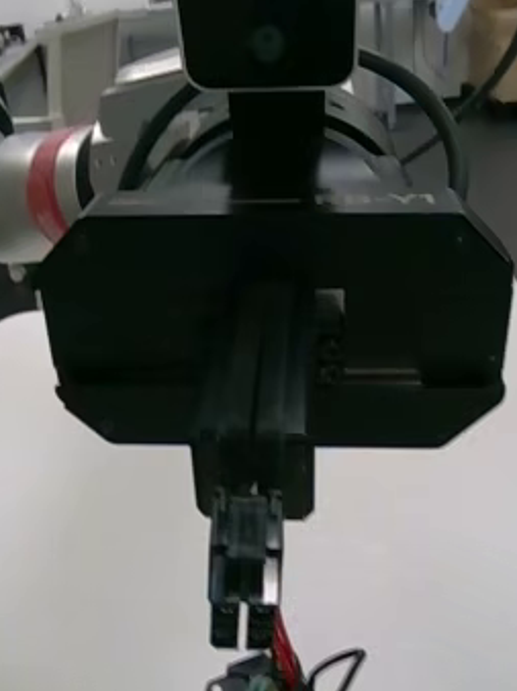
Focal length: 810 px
The spot at (x=156, y=381) is less than 0.27m from camera, true?
Answer: Yes
The spot at (x=186, y=37) is less than 0.1m from camera, true?
Answer: No
The spot at (x=80, y=399) is less than 0.41m from camera, true?
Answer: Yes
The spot at (x=481, y=432) is less than 1.6m from camera, true?
Answer: Yes
The spot at (x=287, y=158) is less than 0.1m from camera, true?
Answer: No
